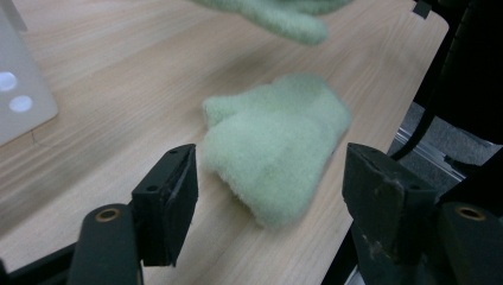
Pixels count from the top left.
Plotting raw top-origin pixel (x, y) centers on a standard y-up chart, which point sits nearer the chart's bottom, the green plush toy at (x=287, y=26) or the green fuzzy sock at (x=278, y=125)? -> The green plush toy
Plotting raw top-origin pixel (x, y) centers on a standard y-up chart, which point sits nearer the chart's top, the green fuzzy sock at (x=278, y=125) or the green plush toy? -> The green fuzzy sock
